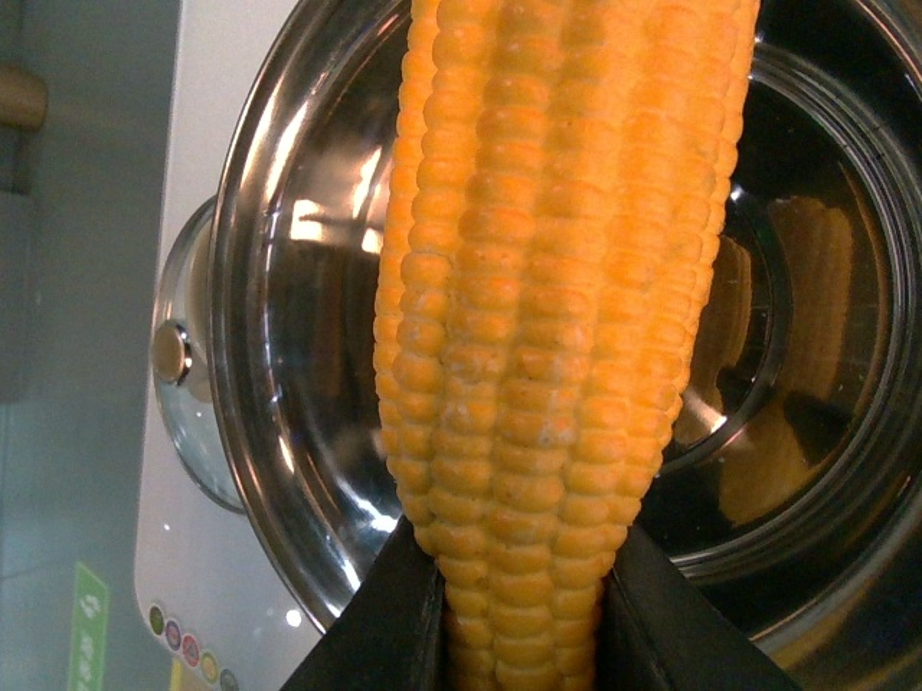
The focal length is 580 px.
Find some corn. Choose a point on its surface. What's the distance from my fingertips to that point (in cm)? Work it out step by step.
Where the fingertips would meet: at (506, 481), depth ≈ 10.0 cm
Corn: at (546, 288), depth ≈ 6.3 cm
Ahead = object depth - fingertip depth = 6.3 - 10.0 = -3.7 cm
Right of the fingertips ≈ 0.1 cm
Down from the fingertips ≈ -2.9 cm
Total distance = √(ahead² + right² + down²) = √((-3.7)² + 0.1² + (-2.9)²) = 4.7 cm
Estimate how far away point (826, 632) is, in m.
0.109
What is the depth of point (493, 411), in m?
0.066
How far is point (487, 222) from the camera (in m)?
0.064
